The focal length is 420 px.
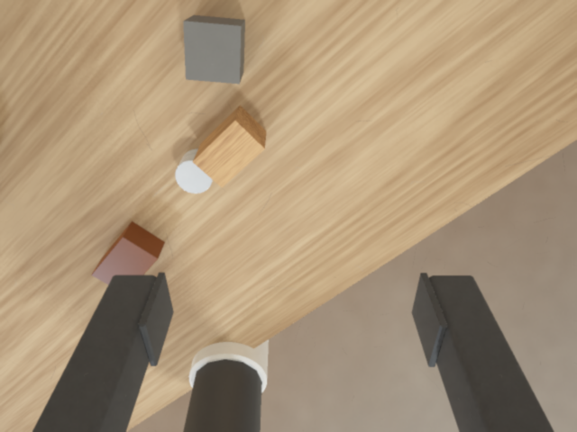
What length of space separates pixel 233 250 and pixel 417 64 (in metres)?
0.234

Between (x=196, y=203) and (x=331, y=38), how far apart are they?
0.183m

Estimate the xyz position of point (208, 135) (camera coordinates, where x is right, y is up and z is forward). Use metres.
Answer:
(-0.067, 0.068, 0.353)

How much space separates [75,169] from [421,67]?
0.302 m

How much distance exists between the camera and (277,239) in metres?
0.408

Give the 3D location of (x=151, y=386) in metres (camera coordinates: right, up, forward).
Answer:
(-0.169, -0.210, 0.518)

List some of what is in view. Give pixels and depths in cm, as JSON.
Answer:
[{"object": "cylinder", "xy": [191, 175], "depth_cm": 34.5}, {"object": "cube", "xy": [214, 49], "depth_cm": 28.3}, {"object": "block", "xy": [231, 147], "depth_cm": 31.7}]

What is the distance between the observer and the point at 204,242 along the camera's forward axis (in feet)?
1.342

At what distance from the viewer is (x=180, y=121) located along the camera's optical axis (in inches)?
13.66

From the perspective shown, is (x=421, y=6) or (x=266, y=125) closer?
(x=421, y=6)

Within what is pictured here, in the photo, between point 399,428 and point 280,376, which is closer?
point 399,428

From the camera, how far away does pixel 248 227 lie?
1.314 ft

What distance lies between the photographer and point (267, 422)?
0.858 meters

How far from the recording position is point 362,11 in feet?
1.005

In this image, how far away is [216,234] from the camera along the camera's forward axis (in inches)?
15.92

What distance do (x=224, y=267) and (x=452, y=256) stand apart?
21.32 inches

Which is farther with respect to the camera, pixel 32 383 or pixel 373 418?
pixel 373 418

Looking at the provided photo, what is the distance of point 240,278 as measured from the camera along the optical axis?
1.419 ft
